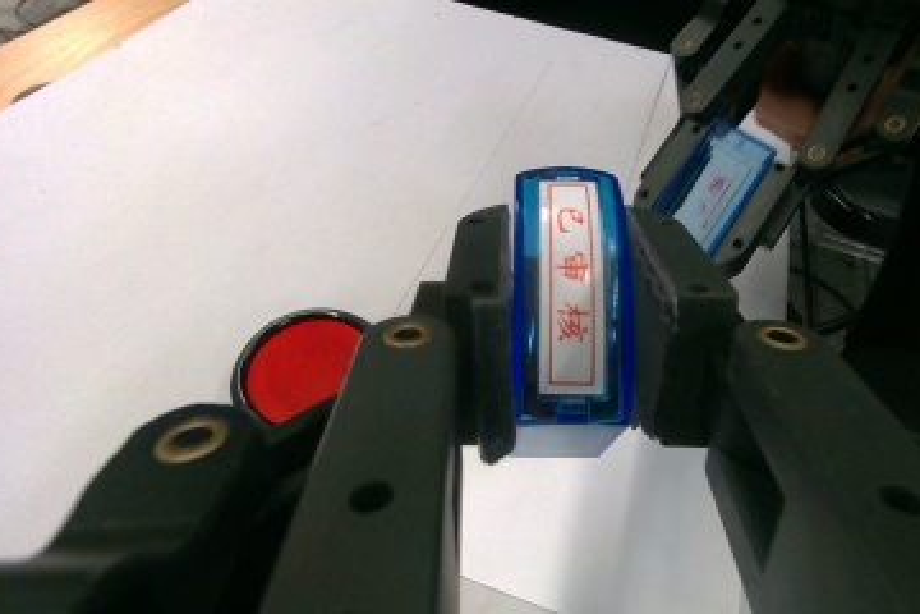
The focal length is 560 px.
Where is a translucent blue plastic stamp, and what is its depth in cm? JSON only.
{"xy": [573, 331], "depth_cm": 10.0}
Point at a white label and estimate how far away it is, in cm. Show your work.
Pixel: (573, 267)
Endpoints: (572, 182), (572, 392)
Size in pixels = 392 - 182 = 210 px
True size ≈ 4.1 cm
Distance = focal length × true size / size in pixels = 560 × 4.1 / 210 = 10.9 cm
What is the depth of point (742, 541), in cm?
7.5
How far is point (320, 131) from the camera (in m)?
0.369
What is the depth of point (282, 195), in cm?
32.9
